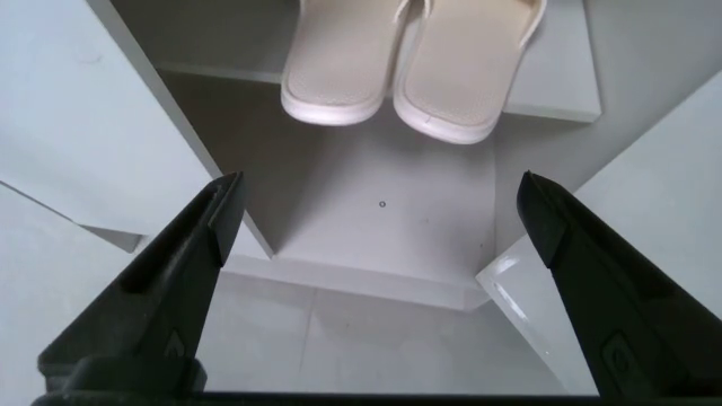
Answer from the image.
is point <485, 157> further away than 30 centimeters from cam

Yep.

